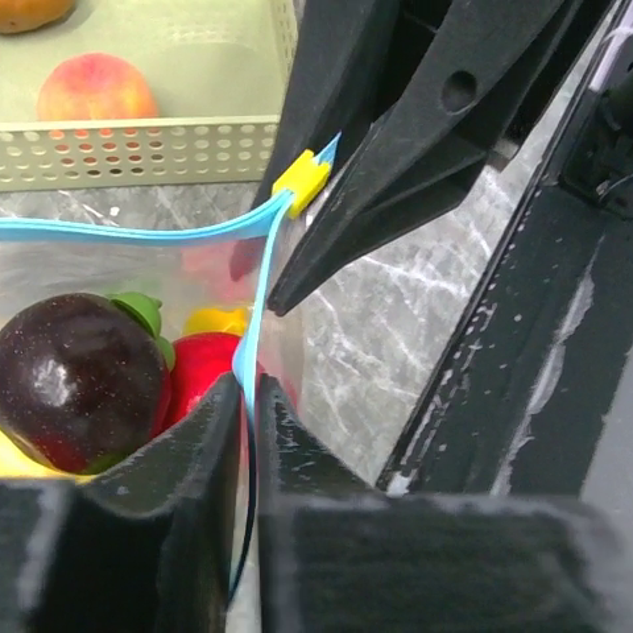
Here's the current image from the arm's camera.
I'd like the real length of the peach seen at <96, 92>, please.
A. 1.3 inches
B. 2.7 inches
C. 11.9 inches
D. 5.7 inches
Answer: B. 2.7 inches
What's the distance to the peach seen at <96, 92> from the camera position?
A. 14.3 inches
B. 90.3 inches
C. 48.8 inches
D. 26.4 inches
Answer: A. 14.3 inches
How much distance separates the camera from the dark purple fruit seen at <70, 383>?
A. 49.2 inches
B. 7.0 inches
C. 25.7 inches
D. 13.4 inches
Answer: B. 7.0 inches
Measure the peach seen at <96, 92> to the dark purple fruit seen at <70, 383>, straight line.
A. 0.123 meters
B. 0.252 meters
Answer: B. 0.252 meters
